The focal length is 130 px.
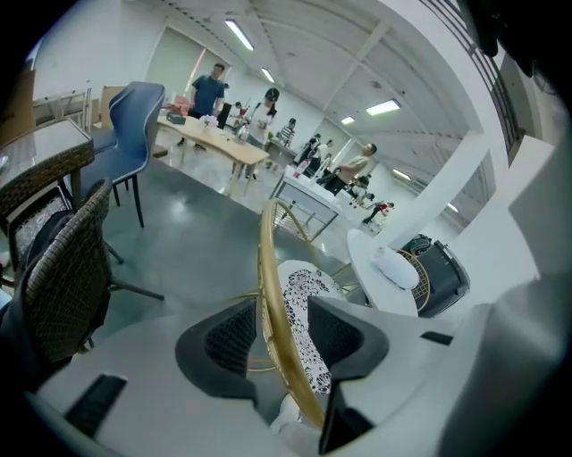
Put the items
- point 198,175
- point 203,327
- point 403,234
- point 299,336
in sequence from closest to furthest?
point 203,327, point 299,336, point 403,234, point 198,175

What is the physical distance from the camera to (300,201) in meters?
1.41

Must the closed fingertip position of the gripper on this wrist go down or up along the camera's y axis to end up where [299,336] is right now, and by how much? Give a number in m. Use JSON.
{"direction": "down", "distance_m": 0.249}

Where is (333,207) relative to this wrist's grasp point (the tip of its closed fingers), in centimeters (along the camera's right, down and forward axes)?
(49.3, -28.3, 126.1)

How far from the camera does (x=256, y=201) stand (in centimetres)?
222.0

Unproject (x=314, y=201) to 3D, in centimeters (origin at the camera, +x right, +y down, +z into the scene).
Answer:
(29.1, -29.3, 137.7)

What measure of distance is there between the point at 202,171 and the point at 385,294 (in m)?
2.63

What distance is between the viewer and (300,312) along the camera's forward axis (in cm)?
38.4

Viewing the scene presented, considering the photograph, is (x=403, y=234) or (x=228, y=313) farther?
(x=403, y=234)

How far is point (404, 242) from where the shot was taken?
139.7 centimetres

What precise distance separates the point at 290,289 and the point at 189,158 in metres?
2.79

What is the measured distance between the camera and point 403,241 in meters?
1.39

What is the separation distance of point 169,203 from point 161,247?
0.46m

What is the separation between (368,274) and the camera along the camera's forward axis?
1.252 feet

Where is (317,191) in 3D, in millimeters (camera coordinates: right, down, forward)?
(331, -399, 1374)

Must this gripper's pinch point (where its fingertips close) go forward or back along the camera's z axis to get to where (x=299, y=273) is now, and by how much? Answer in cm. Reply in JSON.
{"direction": "forward", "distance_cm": 37.3}

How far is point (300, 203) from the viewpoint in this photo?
143.5 centimetres

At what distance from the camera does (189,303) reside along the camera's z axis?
2.042 feet

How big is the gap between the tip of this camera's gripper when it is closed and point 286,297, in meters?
0.33

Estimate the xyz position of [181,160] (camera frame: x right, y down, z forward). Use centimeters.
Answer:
(-178.3, -118.3, 182.1)

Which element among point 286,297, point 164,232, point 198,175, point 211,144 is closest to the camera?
point 286,297

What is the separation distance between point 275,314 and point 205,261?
957mm

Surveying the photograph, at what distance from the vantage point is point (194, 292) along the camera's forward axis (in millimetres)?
683

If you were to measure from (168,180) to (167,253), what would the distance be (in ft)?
2.90

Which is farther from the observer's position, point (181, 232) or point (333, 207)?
point (333, 207)

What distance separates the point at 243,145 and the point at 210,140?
16.51 inches

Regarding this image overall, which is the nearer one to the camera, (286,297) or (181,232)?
(286,297)
